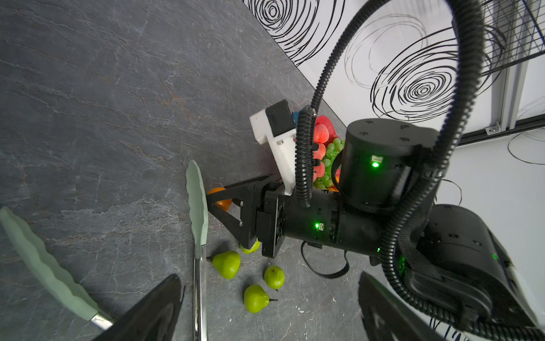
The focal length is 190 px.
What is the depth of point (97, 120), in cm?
19.1
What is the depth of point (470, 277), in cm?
13.3
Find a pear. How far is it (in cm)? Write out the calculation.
Position in the image: (226, 262)
Edges: (221, 253), (236, 273)
Size in pixels = √((236 − 221)² + (273 − 253)²) = 25 px
Physical size ≈ 2.9 cm
Distance from the camera = focal length × physical size ÷ size in pixels = 190 × 2.9 ÷ 25 = 22.0 cm
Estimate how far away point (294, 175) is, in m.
0.203
